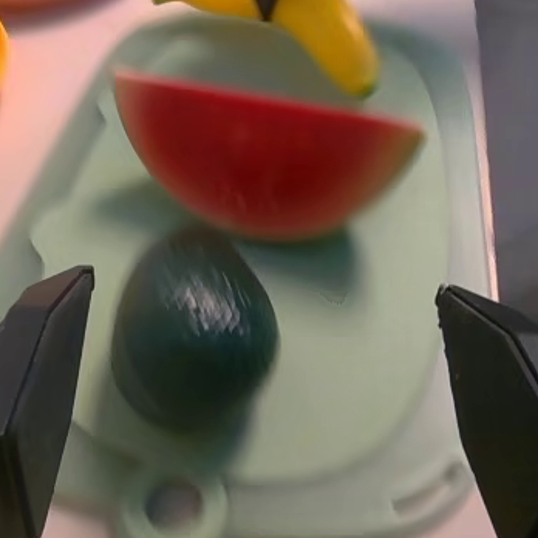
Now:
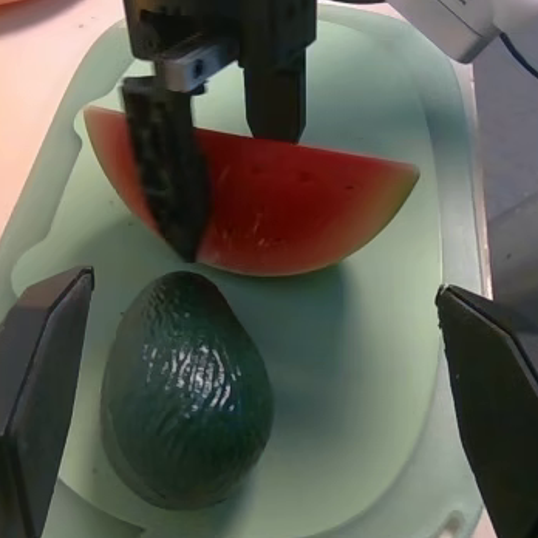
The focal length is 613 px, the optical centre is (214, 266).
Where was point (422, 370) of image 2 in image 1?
[425, 332]
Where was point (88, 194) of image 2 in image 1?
[109, 163]
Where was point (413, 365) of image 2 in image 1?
[416, 327]
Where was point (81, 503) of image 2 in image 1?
[85, 436]
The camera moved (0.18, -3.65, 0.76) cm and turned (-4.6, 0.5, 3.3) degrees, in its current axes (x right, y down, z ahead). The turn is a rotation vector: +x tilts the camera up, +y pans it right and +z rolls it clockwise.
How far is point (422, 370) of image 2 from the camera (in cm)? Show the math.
Same point in image 1: (425, 332)
Lens distortion: small
Without the rotation = (425, 332) rotated by (4.6, -0.5, -3.3) degrees = (420, 270)
Disparity in y = 270 - 370 = -100 px
Pixels from centre = 270 - 266 = 4 px
Depth = (focal length × move down - pixels from centre × move ahead) / disparity = (613 × (-3.65) - 4 × 0.76) / (-100) = (-2237.45 - 3.04) / (-100) = -2240.49 / (-100) = 22.4 cm
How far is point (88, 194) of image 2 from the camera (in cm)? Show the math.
Same point in image 1: (109, 163)
Lens distortion: small
Without the rotation = (109, 163) rotated by (4.6, -0.5, -3.3) degrees = (94, 118)
Disparity in y = 118 - 194 = -76 px
Pixels from centre = 118 - 266 = -148 px
Depth = (focal length × move down - pixels from centre × move ahead) / disparity = (613 × (-3.65) - (-148) × 0.76) / (-76) = (-2237.45 - (-112.48)) / (-76) = -2124.97 / (-76) = 28.0 cm
